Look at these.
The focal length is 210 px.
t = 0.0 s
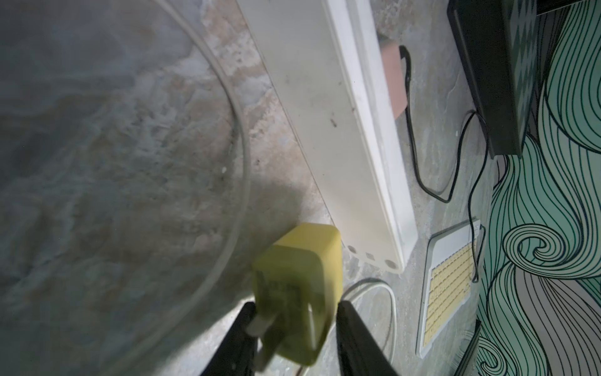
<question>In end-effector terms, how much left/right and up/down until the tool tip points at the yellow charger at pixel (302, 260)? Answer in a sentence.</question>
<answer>You point straight at the yellow charger at pixel (302, 260) after moving 0.2 cm right and 2.6 cm up.</answer>
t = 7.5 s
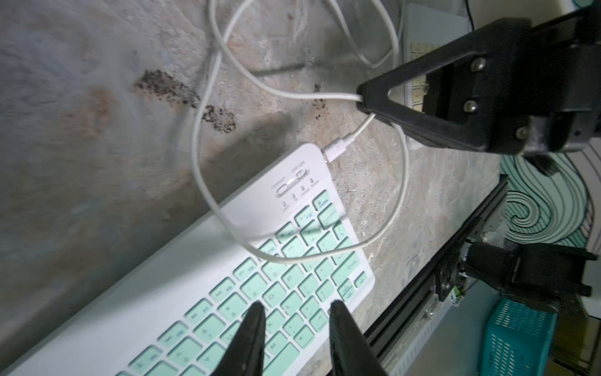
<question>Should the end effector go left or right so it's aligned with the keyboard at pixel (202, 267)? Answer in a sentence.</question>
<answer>To grasp the keyboard at pixel (202, 267), the jaws have to slide left.</answer>
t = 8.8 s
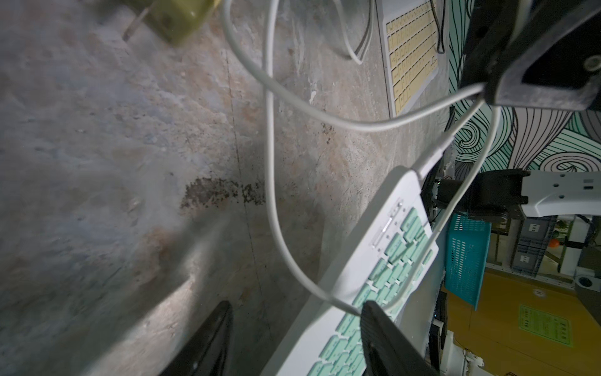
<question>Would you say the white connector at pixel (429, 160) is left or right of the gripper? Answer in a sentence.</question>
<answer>To bring the tool in line with the white connector at pixel (429, 160), nudge it right.</answer>
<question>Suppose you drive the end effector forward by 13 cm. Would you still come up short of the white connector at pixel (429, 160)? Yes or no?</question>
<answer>No</answer>
